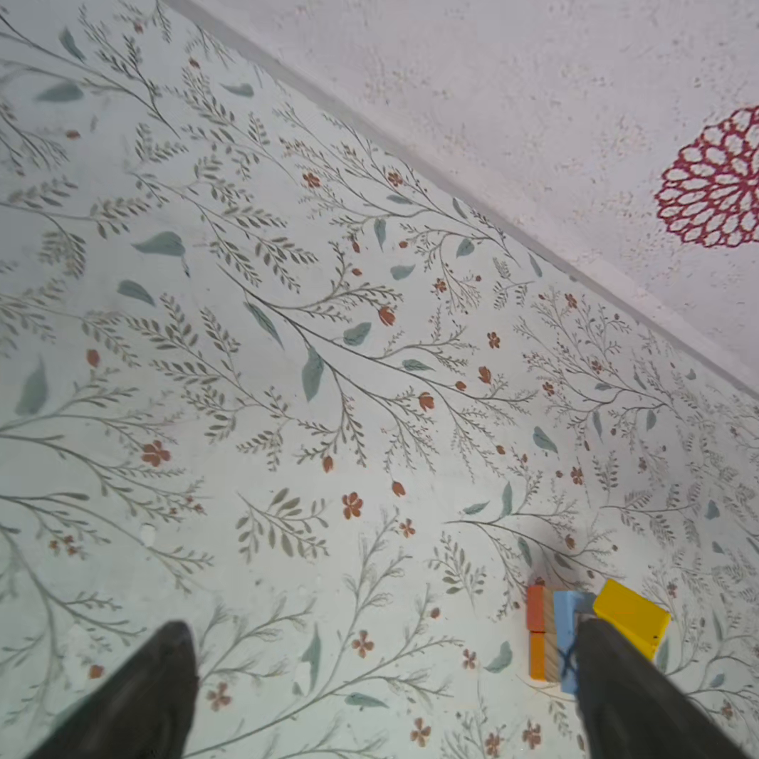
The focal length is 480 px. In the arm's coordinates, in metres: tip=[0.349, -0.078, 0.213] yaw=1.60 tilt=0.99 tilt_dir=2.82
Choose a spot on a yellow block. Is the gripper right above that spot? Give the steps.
Yellow block: pixel (638, 617)
Where the gripper would land: (203, 630)
Error right in the image: about 0.258 m
Error up in the image: about 0.003 m
Image right, in the arm's axes = (cos(yaw), sin(yaw)) = (cos(1.60), sin(1.60)) = (-0.029, 1.000)
Image up, in the arm's axes = (-sin(yaw), cos(yaw)) = (-1.000, -0.029)
Move = error right * image right + error up * image up = 0.258 * (-0.029, 1.000) + 0.003 * (-1.000, -0.029) = (-0.010, 0.258) m
Target = tip + move = (0.349, -0.078) + (-0.010, 0.258) = (0.339, 0.180) m
Length of the move = sqrt((-0.010)^2 + 0.258^2) = 0.258 m
Lined up (within 0.02 m)? 0.258 >= 0.02, so no
